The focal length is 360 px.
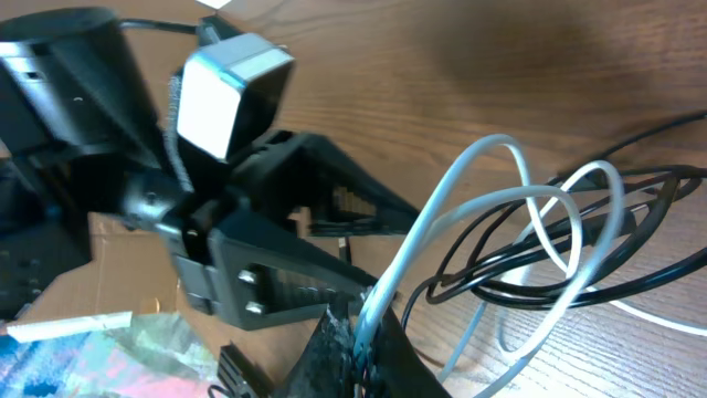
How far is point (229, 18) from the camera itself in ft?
2.79

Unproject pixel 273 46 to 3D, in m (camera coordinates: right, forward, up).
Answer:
(-0.031, 0.147, 0.062)

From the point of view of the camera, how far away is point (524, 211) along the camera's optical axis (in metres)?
0.30

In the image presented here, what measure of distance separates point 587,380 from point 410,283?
6.82 inches

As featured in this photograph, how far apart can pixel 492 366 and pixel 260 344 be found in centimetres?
42.6

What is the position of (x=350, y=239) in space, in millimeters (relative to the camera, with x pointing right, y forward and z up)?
(1, 465, -54)

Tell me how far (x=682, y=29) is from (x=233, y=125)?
0.976 feet

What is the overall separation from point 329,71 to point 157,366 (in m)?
0.95

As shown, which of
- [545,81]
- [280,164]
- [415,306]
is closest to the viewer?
[280,164]

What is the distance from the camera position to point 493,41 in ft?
1.11

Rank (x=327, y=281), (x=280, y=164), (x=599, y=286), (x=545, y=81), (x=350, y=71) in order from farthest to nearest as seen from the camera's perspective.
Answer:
(x=350, y=71)
(x=545, y=81)
(x=599, y=286)
(x=280, y=164)
(x=327, y=281)

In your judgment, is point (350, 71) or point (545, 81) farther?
point (350, 71)

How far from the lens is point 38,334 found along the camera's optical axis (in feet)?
2.64

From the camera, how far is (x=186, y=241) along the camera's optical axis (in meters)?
0.16

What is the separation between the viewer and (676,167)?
0.764 feet

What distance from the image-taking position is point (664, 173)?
0.24m

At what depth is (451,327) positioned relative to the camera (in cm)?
34.7

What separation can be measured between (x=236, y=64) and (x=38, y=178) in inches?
5.01

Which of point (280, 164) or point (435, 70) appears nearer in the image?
point (280, 164)

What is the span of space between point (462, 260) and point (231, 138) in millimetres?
267

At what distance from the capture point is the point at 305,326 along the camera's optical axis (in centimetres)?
52.4

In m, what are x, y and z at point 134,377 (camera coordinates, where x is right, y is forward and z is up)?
(-0.583, 0.959, -0.486)

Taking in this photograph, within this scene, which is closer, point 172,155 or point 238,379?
point 172,155
